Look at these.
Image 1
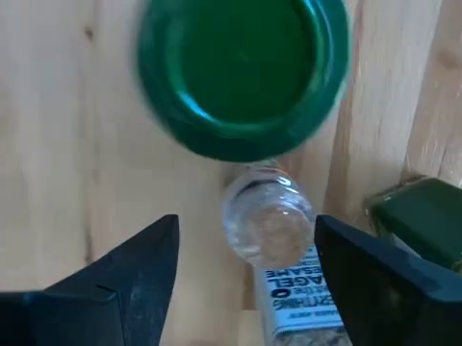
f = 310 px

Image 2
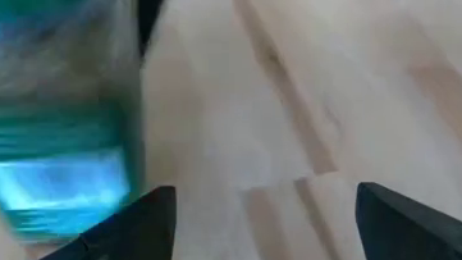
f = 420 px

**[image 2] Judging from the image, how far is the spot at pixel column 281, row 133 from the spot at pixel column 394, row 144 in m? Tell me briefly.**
About 0.050 metres, straight-line.

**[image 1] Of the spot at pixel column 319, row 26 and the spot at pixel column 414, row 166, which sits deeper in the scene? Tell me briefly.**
The spot at pixel column 414, row 166 is the farther one.

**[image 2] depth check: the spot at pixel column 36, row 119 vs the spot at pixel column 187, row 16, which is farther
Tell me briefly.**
The spot at pixel column 187, row 16 is farther.

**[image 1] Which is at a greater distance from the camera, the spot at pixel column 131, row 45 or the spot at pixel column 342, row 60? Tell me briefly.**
The spot at pixel column 131, row 45.

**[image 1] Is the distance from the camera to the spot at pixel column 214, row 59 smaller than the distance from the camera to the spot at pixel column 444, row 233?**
yep

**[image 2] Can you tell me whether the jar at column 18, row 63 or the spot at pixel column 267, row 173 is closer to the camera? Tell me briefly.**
The jar at column 18, row 63 is nearer the lens.

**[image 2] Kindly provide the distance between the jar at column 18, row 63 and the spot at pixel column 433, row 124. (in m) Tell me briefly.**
Just about 0.174 metres.

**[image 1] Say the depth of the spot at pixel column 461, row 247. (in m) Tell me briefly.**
Roughly 0.128 metres.

